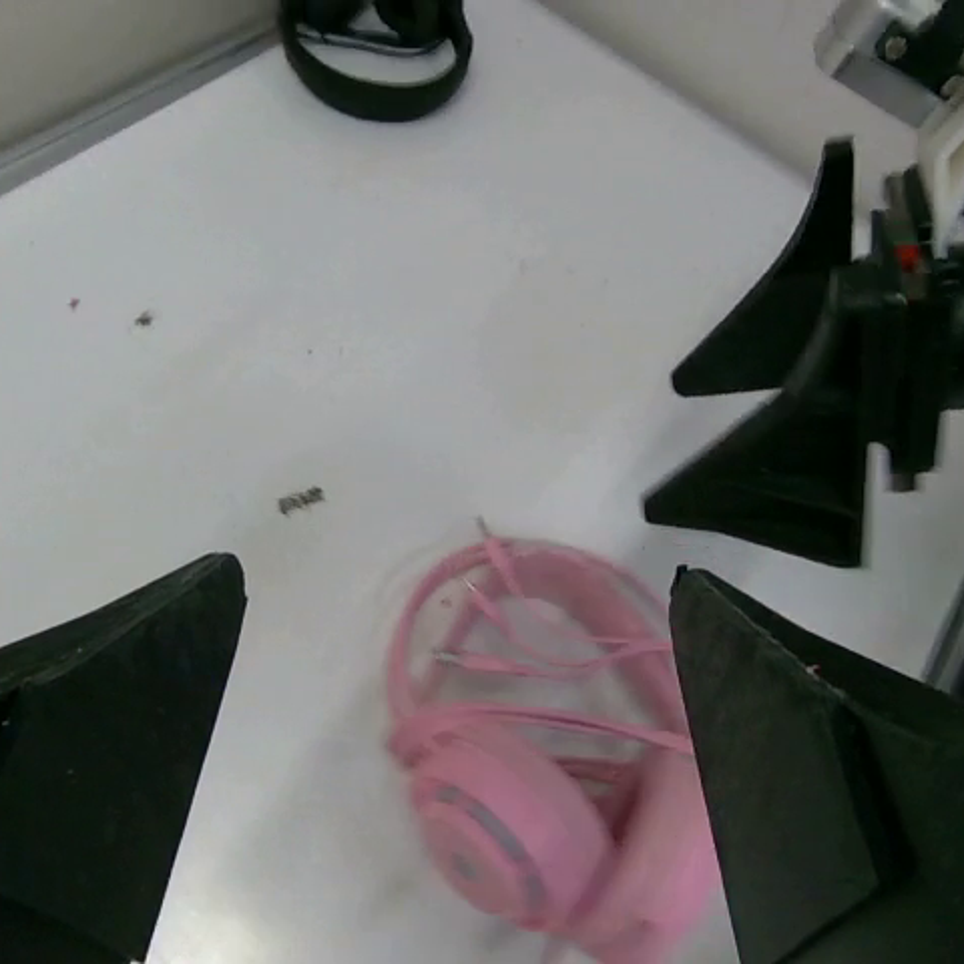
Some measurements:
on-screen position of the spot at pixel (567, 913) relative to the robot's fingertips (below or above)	below
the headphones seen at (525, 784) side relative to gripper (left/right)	right
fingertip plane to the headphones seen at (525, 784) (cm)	3.7
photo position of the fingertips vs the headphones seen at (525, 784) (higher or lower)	higher
